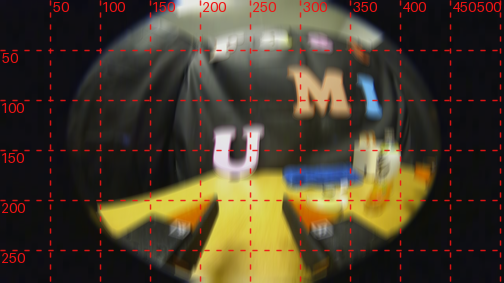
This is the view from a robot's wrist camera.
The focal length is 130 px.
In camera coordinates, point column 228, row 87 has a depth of seventy-seven centimetres.
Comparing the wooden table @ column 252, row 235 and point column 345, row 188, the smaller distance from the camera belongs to the wooden table @ column 252, row 235.
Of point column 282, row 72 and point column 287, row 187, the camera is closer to point column 287, row 187.
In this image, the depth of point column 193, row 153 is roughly seventy-five centimetres.
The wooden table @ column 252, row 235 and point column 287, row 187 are thirty-three centimetres apart.
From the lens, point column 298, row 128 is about sixty-nine centimetres away.
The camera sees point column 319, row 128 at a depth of sixty-five centimetres.
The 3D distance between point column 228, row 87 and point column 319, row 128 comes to sixty-five centimetres.
